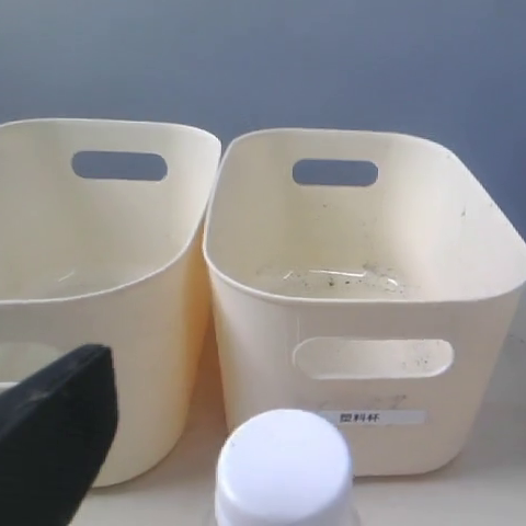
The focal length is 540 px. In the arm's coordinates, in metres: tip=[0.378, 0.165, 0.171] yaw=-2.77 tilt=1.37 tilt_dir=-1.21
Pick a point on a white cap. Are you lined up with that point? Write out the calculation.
White cap: pixel (284, 466)
Spot straight below the gripper: (323, 505)
Gap right in the image ~ -0.011 m
Gap up in the image ~ 0.012 m
Image right, in the arm's axes = (cos(yaw), sin(yaw)) = (cos(-2.77), sin(-2.77)) = (-0.932, -0.363)
Image up, in the arm's axes = (-sin(yaw), cos(yaw)) = (0.363, -0.932)
Move = gap right * image right + gap up * image up = -0.011 * (-0.932, -0.363) + 0.012 * (0.363, -0.932) = (0.015, -0.007) m
Goal = tip + move = (0.378, 0.165) + (0.015, -0.007) = (0.393, 0.158) m
Length of the move = sqrt(0.015**2 + (-0.007)**2) = 0.017 m
Lined up (within 0.02 m)? 0.017 < 0.02, so yes
